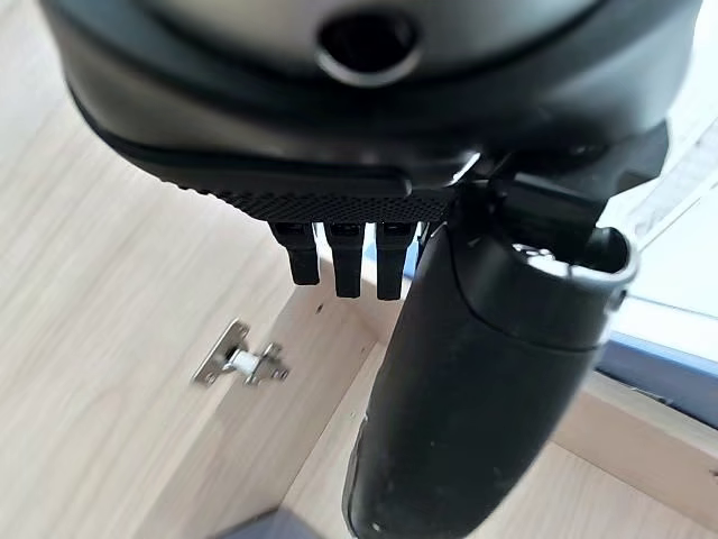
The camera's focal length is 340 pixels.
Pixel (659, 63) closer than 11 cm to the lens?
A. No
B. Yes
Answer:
B
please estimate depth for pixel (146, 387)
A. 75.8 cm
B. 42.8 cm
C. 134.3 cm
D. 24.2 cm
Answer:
D
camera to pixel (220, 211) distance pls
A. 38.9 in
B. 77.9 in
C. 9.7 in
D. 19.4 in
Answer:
C
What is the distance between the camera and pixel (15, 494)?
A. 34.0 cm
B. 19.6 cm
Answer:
B
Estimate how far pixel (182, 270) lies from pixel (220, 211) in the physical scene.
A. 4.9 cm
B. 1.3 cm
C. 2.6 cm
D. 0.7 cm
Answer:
A
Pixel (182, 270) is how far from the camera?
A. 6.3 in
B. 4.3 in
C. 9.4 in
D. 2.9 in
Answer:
C
